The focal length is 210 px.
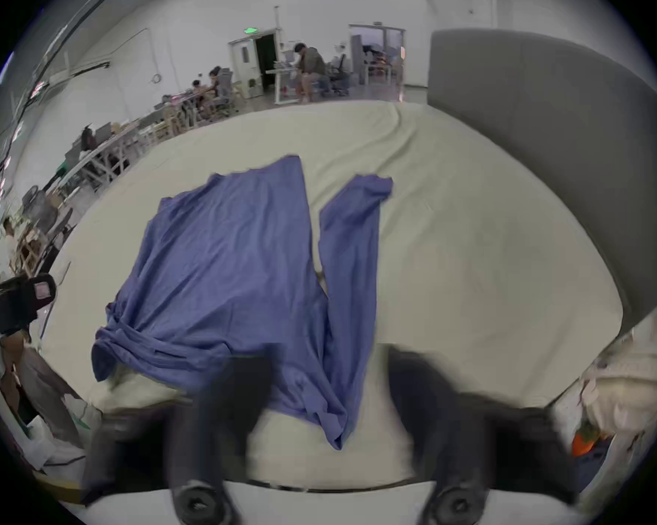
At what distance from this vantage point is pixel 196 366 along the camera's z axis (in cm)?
20.0

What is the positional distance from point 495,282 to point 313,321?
252mm

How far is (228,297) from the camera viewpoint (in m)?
0.251

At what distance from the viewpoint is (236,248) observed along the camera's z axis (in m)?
0.308

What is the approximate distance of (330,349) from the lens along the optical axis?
0.711 ft

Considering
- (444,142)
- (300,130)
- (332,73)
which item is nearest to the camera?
(444,142)

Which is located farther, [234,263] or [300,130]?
[300,130]

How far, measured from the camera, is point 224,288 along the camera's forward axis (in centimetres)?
26.2

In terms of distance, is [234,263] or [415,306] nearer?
[415,306]

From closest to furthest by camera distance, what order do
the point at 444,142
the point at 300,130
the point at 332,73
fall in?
the point at 444,142
the point at 300,130
the point at 332,73

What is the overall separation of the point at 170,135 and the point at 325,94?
3.664 meters

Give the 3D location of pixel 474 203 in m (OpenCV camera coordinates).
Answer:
(0.286, -0.112, 0.338)

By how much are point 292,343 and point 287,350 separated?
1.0 centimetres

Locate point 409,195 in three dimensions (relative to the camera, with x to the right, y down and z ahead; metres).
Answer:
(0.151, -0.124, 0.362)

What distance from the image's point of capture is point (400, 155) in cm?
47.1

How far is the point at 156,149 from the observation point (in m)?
0.910

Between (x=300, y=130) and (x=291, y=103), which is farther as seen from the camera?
(x=291, y=103)

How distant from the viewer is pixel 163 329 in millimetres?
222

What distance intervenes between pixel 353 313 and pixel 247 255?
0.172m

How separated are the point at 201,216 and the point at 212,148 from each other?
0.479 metres

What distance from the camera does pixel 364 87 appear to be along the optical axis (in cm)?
446.7

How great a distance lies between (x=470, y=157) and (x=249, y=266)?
24.83 inches

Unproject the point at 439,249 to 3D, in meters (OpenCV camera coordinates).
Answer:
(0.161, -0.018, 0.279)
